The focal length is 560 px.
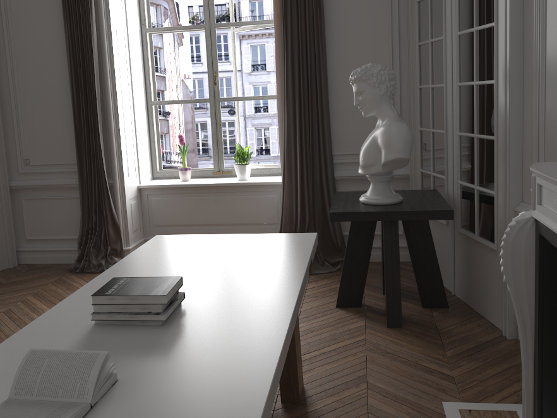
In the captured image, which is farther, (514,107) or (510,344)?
(510,344)

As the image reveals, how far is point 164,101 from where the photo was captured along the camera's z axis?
5648 millimetres

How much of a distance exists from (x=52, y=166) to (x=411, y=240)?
11.2 feet

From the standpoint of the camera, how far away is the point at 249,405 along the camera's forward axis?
1370 mm

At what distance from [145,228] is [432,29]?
3.31m

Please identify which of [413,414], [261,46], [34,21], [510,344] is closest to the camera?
[413,414]

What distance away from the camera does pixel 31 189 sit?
534cm

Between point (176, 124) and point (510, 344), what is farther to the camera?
point (176, 124)

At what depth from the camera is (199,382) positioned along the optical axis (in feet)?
4.87

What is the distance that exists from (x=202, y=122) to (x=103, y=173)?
11.7ft

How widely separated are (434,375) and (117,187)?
334 centimetres

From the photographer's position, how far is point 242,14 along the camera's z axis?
816cm

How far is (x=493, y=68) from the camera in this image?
10.7 feet

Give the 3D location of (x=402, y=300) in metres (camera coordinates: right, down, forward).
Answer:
(0.89, 0.65, 4.04)

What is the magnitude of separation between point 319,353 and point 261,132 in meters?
5.60

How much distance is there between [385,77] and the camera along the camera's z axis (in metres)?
3.53

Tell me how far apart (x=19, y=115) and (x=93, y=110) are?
2.62 ft

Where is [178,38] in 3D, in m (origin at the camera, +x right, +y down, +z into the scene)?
(-1.51, -2.56, 8.24)

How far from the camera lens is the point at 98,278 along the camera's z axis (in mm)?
2409

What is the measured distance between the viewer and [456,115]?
148 inches

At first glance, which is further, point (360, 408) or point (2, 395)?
point (360, 408)

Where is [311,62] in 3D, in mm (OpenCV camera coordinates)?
(272, -1220, 4587)

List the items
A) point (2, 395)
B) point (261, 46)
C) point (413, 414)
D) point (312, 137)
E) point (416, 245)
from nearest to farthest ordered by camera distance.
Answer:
point (2, 395), point (413, 414), point (416, 245), point (312, 137), point (261, 46)
